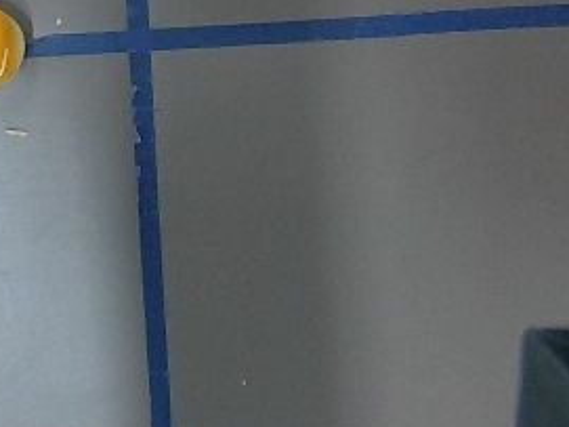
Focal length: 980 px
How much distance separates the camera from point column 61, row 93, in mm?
425 mm
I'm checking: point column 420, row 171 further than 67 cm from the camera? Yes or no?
no
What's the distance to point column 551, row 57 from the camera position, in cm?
45.9 cm
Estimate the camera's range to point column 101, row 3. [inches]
16.4 in
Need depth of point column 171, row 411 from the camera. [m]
0.479 m
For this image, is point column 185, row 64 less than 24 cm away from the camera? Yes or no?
no
